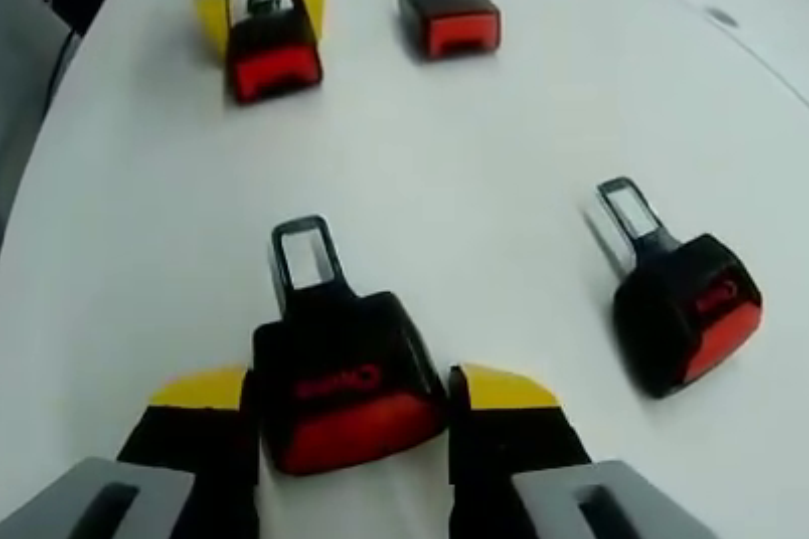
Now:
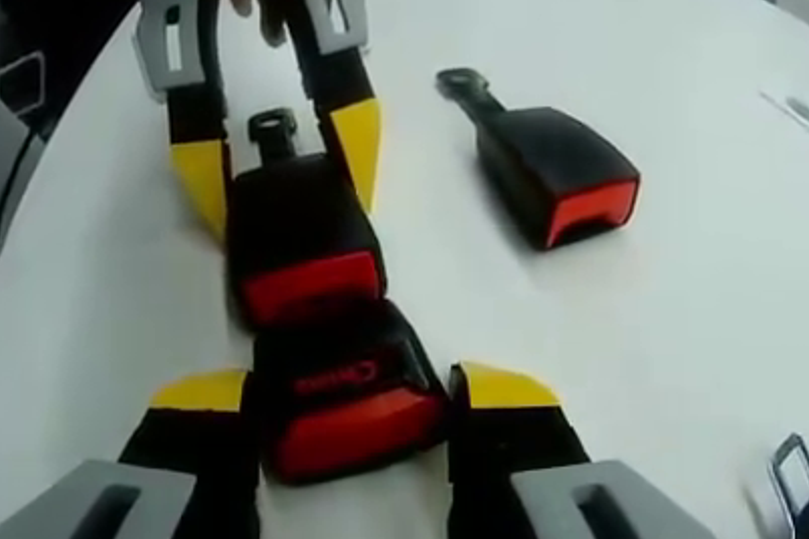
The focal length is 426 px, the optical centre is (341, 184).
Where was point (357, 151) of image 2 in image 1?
out of view
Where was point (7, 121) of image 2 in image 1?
[52, 22]
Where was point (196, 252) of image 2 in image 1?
[205, 74]
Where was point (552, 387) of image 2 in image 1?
[423, 126]
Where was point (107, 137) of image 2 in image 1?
[134, 24]
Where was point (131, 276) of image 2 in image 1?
[156, 91]
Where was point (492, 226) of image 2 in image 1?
[399, 49]
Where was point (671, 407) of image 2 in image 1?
[517, 150]
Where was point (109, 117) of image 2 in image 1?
[134, 13]
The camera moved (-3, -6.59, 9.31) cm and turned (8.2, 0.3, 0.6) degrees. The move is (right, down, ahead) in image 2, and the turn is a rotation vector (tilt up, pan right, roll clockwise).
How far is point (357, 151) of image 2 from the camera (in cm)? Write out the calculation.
In image 1: out of view, so can't triangulate
Depth ≈ 18.1 cm
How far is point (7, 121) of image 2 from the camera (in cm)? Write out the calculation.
In image 1: (52, 22)
Lens distortion: too large to triangulate
Depth ≈ 25.9 cm
